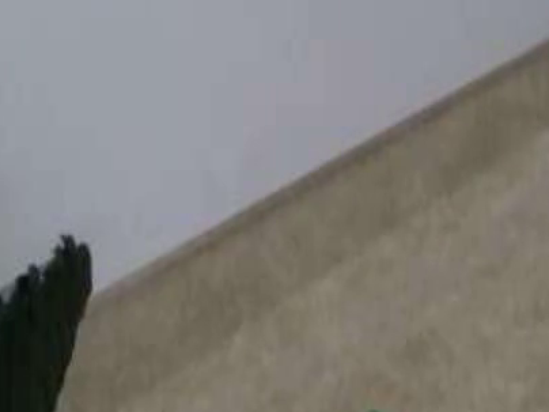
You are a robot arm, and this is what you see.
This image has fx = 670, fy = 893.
The estimated depth of the spot at pixel 200,411 from the camera is 61.6 centimeters.
From the viewpoint of this photo, the spot at pixel 491,67 is 97.8 centimeters away.
The spot at pixel 122,44 lies at roughly 69.1 centimeters from the camera.
In camera coordinates, the spot at pixel 105,15 has a depth of 67.4 centimeters.
